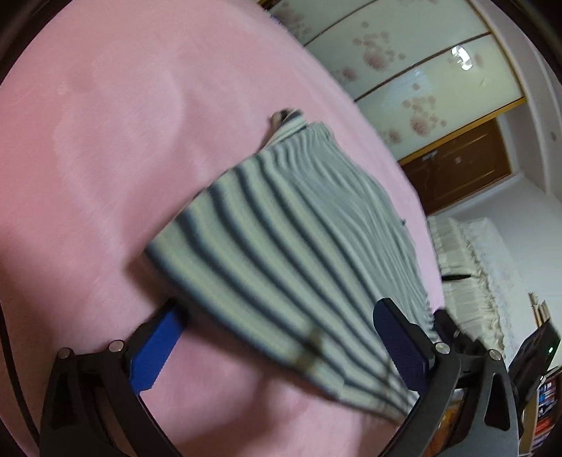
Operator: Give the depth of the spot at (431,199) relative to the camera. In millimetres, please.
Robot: 2390 mm
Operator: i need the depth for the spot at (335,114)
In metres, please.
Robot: 0.466 m
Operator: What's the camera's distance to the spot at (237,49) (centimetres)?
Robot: 24.2 cm
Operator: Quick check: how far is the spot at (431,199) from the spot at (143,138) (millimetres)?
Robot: 3097 mm
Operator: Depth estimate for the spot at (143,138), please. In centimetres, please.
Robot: 9.3 cm
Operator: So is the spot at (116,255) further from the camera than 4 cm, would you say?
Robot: yes
